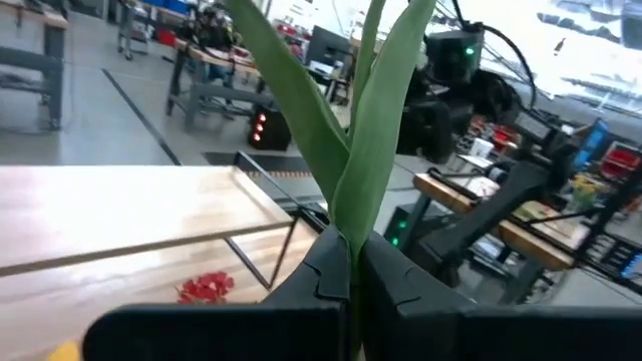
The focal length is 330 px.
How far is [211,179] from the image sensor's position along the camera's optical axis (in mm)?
564

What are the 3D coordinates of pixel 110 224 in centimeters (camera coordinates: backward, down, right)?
(-38.0, 4.9, -25.1)

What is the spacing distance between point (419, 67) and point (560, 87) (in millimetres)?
4698

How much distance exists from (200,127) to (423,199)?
110.72 inches

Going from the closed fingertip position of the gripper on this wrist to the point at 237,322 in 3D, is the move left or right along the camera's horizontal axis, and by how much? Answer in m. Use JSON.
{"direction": "left", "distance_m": 0.019}

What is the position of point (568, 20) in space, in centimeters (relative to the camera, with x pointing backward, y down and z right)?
(-385.5, -195.1, 294.3)

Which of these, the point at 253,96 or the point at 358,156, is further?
the point at 253,96

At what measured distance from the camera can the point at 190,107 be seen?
3470 millimetres

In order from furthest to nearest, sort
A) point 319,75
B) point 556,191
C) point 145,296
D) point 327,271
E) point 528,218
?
point 319,75 > point 528,218 > point 556,191 > point 145,296 > point 327,271

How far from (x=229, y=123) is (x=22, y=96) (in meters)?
1.957

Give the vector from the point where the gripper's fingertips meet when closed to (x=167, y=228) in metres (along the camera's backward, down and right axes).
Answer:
(-0.300, 0.038, -0.208)

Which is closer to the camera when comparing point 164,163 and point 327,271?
point 327,271

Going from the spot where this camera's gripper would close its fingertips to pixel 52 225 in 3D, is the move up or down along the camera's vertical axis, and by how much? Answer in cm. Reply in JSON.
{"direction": "down", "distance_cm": 2.7}

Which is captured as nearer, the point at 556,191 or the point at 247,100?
the point at 556,191

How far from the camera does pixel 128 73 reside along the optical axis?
14.779 ft

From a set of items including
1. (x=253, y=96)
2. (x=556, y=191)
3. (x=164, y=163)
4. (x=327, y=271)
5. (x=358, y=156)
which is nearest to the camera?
(x=327, y=271)

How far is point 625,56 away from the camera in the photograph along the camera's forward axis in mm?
3676

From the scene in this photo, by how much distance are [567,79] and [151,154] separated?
4741 millimetres

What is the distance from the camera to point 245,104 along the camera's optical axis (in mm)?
4138

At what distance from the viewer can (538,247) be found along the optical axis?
4.362 feet

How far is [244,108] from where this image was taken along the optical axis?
4147 mm

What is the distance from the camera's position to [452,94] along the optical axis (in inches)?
17.60

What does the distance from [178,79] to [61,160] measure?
1.774 metres

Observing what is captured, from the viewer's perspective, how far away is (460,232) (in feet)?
2.033

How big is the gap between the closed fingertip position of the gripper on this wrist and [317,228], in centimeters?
72.5

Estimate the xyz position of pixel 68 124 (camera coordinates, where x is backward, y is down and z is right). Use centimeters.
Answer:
(-268.0, -48.5, -212.3)
